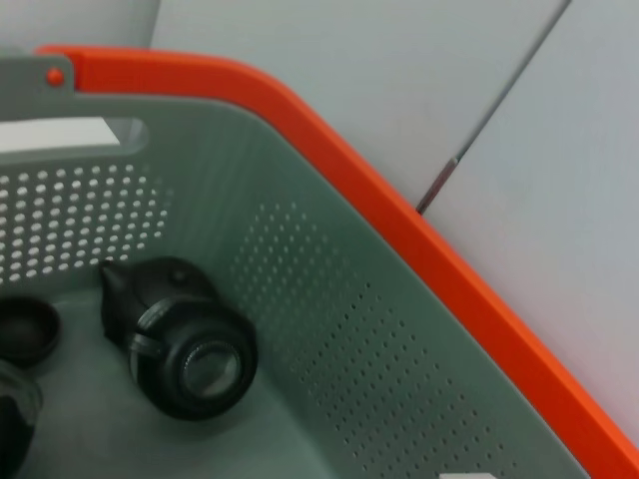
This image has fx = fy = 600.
Prompt: What's the depth to the point at (211,403)?
Response: The estimated depth of the point at (211,403) from the camera is 38 centimetres.

Prompt: Roughly how far is the point at (329,438) from the point at (519,65) in the actual scene?
Response: distance from the point at (329,438) to the point at (519,65) is roughly 26 centimetres

Prompt: Camera distance of the point at (435,59)?
Response: Along the camera's viewing axis, the point at (435,59) is 36 centimetres out.

Prompt: Roughly how far is the point at (211,403) from the point at (489,142) in the actual scene?
Response: The straight-line distance between the point at (211,403) and the point at (489,142) is 23 centimetres.

Prompt: Give me the depth of the point at (519,65).
Response: From the viewpoint of this photo, the point at (519,65) is 32 centimetres away.

Prompt: depth from camera for the point at (489,142)
Response: The distance from the camera to the point at (489,142) comes out to 34 centimetres.

Prompt: In the actual world, the point at (435,59) is how far from the point at (101,316)?
Response: Between the point at (435,59) and the point at (101,316), the distance is 28 centimetres.

